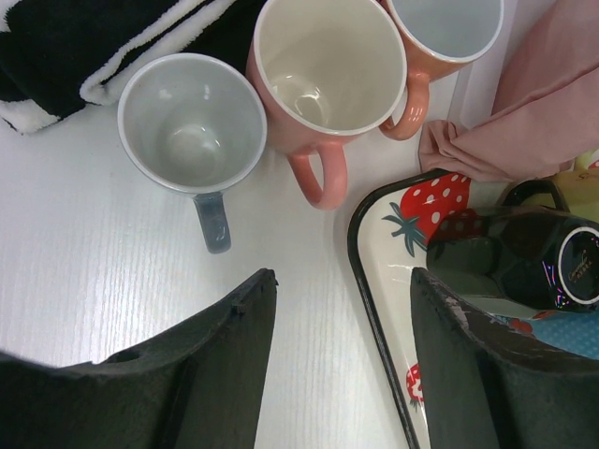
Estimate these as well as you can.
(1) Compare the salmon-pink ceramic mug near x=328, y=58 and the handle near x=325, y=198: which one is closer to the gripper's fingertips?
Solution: the handle
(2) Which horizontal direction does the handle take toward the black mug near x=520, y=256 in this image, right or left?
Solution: right
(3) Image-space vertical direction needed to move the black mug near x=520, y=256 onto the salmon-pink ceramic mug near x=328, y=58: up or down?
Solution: up
